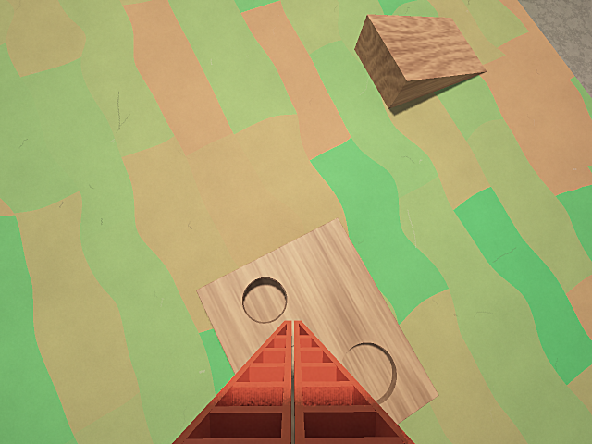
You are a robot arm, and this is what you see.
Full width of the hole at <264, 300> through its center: 3.2 cm
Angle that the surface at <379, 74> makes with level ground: 90°
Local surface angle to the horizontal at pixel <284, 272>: 0°
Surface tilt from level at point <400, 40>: 18°
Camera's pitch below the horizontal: 75°
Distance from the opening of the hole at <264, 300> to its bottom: 1.6 cm
